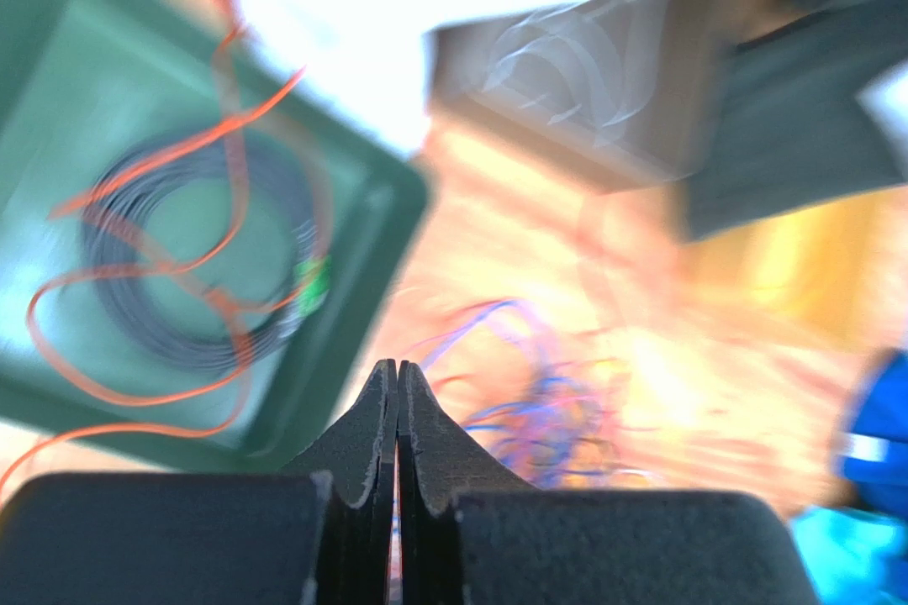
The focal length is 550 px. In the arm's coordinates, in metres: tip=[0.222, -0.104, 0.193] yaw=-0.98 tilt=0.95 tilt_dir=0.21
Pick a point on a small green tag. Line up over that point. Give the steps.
Small green tag: pixel (316, 265)
Where the gripper would land: (254, 334)
Offset right in the picture ≈ 0.035 m
Offset up in the picture ≈ 0.040 m
Picture right, in the arm's axes = (cos(yaw), sin(yaw)) = (cos(-0.98), sin(-0.98)) = (0.557, -0.830)
Picture up, in the arm's axes = (-sin(yaw), cos(yaw)) = (0.830, 0.557)
Move = offset right · picture right + offset up · picture up = 0.035 · (0.557, -0.830) + 0.040 · (0.830, 0.557) = (0.053, -0.007) m
Target = tip + move = (0.222, -0.104) + (0.053, -0.007) = (0.275, -0.111) m
Distance to move = √(0.053² + (-0.007)²) = 0.053 m
Lined up to begin with (within 0.02 m)? 0.053 ≥ 0.02, so no
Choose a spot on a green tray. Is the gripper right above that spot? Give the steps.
Green tray: pixel (77, 76)
Where the gripper would land: (254, 334)
Offset right in the picture ≈ -0.087 m
Offset up in the picture ≈ 0.128 m
Picture right, in the arm's axes = (cos(yaw), sin(yaw)) = (cos(-0.98), sin(-0.98)) = (0.557, -0.830)
Picture up, in the arm's axes = (-sin(yaw), cos(yaw)) = (0.830, 0.557)
Move = offset right · picture right + offset up · picture up = -0.087 · (0.557, -0.830) + 0.128 · (0.830, 0.557) = (0.058, 0.144) m
Target = tip + move = (0.222, -0.104) + (0.058, 0.144) = (0.280, 0.040) m
Distance to move = √(0.058² + 0.144²) = 0.155 m
Lined up (within 0.02 m)? 0.155 ≥ 0.02, so no
